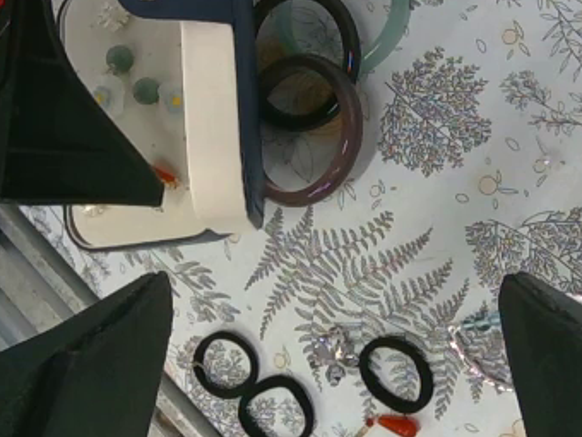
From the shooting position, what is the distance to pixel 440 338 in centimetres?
32.2

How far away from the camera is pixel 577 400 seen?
0.100 m

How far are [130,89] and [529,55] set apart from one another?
21.0 centimetres

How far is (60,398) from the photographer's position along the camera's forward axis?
93mm

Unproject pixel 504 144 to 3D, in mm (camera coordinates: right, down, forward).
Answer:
(101, -35, 312)

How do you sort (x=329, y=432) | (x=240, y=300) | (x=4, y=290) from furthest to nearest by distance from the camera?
(x=4, y=290), (x=240, y=300), (x=329, y=432)

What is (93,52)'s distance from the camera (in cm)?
38.7

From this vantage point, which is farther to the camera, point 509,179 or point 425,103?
point 425,103

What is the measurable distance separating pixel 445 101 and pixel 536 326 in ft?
0.726

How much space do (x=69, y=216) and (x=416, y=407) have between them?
22.0cm

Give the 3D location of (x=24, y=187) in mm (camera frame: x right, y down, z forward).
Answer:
(-115, -13, 298)

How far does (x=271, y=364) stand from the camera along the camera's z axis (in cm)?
36.5

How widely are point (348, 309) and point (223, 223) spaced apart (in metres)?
0.111

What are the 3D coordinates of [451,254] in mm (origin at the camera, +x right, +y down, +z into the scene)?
(78, 17, 322)

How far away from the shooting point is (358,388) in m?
0.341

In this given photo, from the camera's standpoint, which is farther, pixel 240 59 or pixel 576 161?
pixel 576 161

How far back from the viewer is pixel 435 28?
12.99 inches

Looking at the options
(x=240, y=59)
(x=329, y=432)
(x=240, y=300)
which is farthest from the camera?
(x=240, y=300)

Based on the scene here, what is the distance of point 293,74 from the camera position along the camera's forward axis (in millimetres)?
355

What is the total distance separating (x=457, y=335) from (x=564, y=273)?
0.190ft

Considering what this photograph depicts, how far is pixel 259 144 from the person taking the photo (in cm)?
30.0

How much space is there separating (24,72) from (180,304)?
0.164 m
